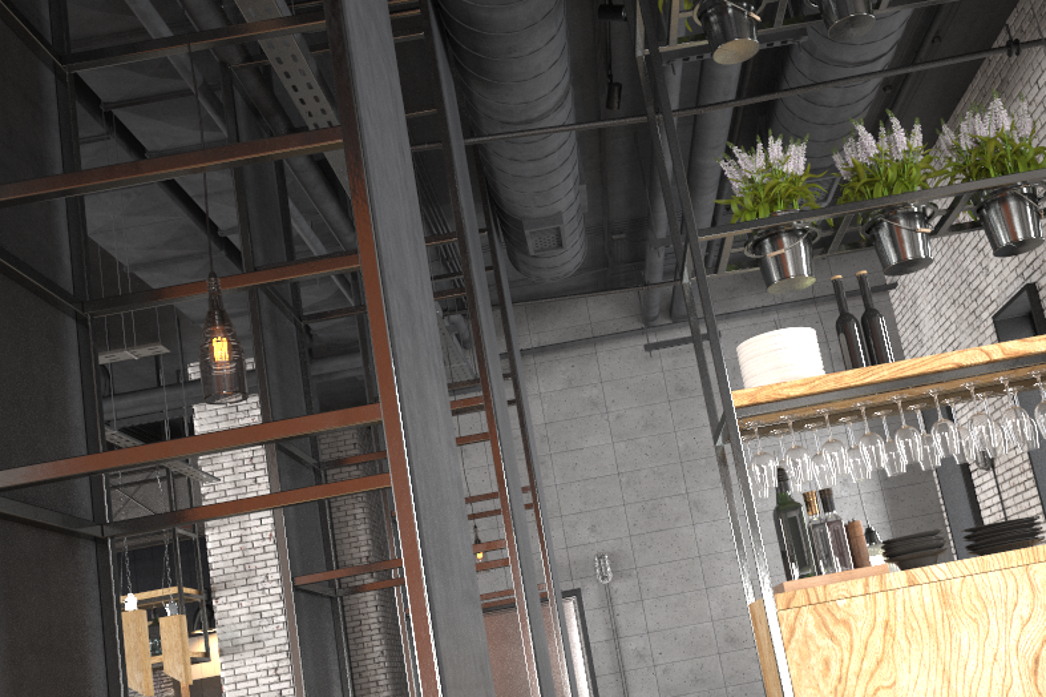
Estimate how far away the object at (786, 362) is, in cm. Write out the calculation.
Endpoints: (738, 362), (822, 362)
True span ≈ 34.7 cm
Span in pixels = 822 − 738 = 84 px
Focal length ≈ 1180 px
Depth = focal length × true span ÷ span in pixels = 1180 × 34.7 ÷ 84 = 487.5 cm
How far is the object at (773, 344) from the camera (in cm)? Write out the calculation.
Endpoints: (737, 347), (819, 348)
True span ≈ 34.3 cm
Span in pixels = √((819 − 737)² + (348 − 347)²) = 82 px
Depth = focal length × true span ÷ span in pixels = 1180 × 34.3 ÷ 82 = 493.6 cm
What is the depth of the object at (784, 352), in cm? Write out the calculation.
Endpoints: (737, 346), (820, 352)
True span ≈ 34.2 cm
Span in pixels = √((820 − 737)² + (352 − 346)²) = 83 px
Depth = focal length × true span ÷ span in pixels = 1180 × 34.2 ÷ 83 = 486.2 cm
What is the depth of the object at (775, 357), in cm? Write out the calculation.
Endpoints: (737, 355), (820, 357)
True span ≈ 34.3 cm
Span in pixels = √((820 − 737)² + (357 − 355)²) = 83 px
Depth = focal length × true span ÷ span in pixels = 1180 × 34.3 ÷ 83 = 487.6 cm
